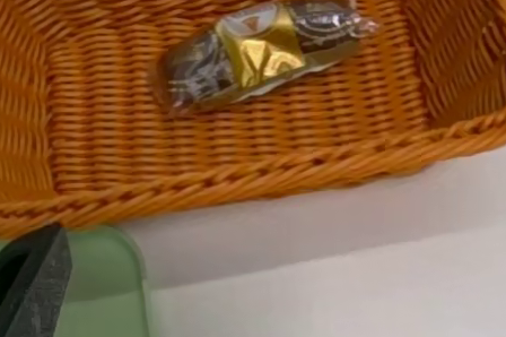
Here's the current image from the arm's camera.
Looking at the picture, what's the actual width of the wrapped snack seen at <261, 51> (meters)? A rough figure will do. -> 0.05
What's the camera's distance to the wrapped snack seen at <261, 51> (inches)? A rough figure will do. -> 17
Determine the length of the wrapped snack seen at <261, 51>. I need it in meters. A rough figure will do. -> 0.12
